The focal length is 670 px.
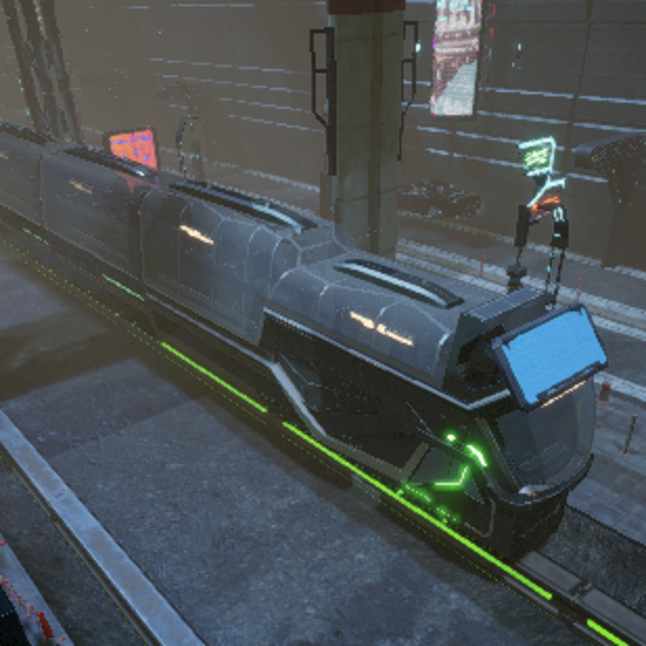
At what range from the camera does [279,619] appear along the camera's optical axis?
1291 cm

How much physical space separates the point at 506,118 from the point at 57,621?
26748 millimetres

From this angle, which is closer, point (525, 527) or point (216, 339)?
point (525, 527)

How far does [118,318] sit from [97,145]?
34.2 m

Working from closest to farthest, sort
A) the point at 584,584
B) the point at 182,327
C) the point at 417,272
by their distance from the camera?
the point at 584,584 < the point at 182,327 < the point at 417,272

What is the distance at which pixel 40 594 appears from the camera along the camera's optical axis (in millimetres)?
12336

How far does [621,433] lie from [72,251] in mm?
20211

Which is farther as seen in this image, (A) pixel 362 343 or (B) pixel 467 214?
(B) pixel 467 214

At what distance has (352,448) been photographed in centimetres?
1553

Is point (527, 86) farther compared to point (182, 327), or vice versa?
point (527, 86)

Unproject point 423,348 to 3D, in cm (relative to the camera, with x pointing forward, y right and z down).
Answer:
(1563, 231, 71)

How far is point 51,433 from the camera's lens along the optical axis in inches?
778

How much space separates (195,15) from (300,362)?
37.2 meters

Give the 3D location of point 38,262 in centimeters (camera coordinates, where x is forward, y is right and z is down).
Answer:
(3082, -1272, -240)

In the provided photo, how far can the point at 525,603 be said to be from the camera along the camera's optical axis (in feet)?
43.2

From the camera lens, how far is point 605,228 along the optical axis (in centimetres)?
2843

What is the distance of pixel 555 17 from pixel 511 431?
20.6 m

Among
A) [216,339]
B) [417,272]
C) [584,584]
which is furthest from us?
[417,272]

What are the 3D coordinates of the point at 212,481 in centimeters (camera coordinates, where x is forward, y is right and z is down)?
(1731, -296, 432)

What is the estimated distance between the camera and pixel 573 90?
2849 centimetres

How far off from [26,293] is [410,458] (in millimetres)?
22568

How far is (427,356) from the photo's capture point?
15.2 meters

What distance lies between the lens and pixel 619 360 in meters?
20.6
